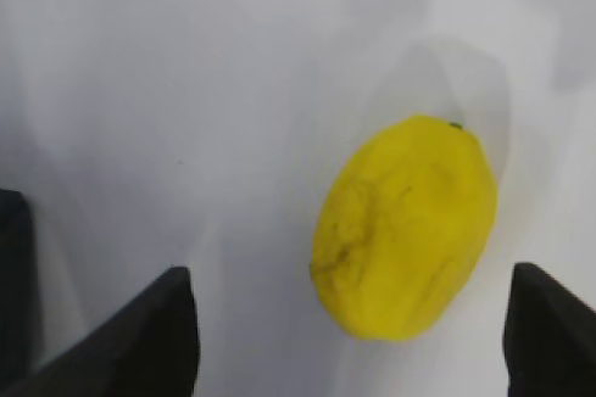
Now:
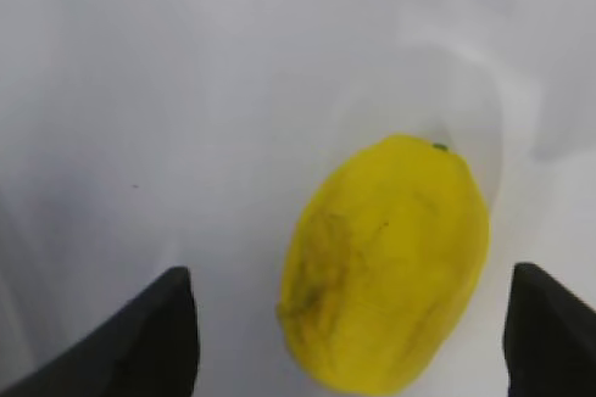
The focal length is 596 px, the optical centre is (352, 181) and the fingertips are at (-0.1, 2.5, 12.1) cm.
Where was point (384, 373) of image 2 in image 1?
[404, 319]
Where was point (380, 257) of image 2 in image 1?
[404, 217]
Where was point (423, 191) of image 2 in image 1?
[441, 163]
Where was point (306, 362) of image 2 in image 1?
[336, 310]
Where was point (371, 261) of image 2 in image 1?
[396, 220]
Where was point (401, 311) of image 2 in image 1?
[420, 264]
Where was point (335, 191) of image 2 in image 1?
[364, 162]
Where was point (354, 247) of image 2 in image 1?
[381, 209]
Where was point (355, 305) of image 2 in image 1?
[381, 258]
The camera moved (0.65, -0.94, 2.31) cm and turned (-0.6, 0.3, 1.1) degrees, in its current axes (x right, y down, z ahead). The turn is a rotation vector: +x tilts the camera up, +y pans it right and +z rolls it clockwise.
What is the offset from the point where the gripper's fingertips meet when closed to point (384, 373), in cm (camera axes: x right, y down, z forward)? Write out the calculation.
In image 1: (404, 319)
Lens distortion: small
Corrected for the turn = (404, 319) rotated by (0.6, -0.3, -1.1) degrees = (403, 311)
Shift in y = 311 - 373 = -62 px
Pixels from centre = 311 - 181 = 130 px
Depth = (focal length * move down - pixels from centre * move ahead) / shift = (596 * (-0.94) - 130 * 2.31) / (-62) = (-560.24 - 300.3) / (-62) = -860.54 / (-62) = 13.9 cm
Right of the camera = (x - centre x) * depth / focal length = (384 - 352) * 13.9 / 596 = 0.7 cm
Down from the camera = (y - centre y) * depth / focal length = (373 - 181) * 13.9 / 596 = 4.5 cm
From the fingertips = (right, down, depth) - fingertips = (0.7, 4.5, 13.9) - (-0.1, 2.5, 12.1) = (0.8, 2.0, 1.8) cm
Is that point where the fingertips would close? no
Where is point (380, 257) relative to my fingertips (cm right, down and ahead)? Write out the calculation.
In image 1: (404, 217)
Lens distortion: small
Corrected for the turn = (404, 217) rotated by (0.6, -0.3, -1.1) degrees = (401, 210)
Shift in y = 210 - 257 = -47 px
Pixels from centre = 210 - 181 = 29 px
Depth = (focal length * move down - pixels from centre * move ahead) / shift = (596 * (-0.94) - 29 * 2.31) / (-47) = (-560.24 - 66.99) / (-47) = -627.23 / (-47) = 13.3 cm
Right of the camera = (x - centre x) * depth / focal length = (380 - 352) * 13.3 / 596 = 0.6 cm
Down from the camera = (y - centre y) * depth / focal length = (257 - 181) * 13.3 / 596 = 1.7 cm
From the fingertips = (right, down, depth) - fingertips = (0.6, 1.7, 13.3) - (-0.1, 2.5, 12.1) = (0.7, -0.8, 1.2) cm
Is that point where the fingertips would close? maybe
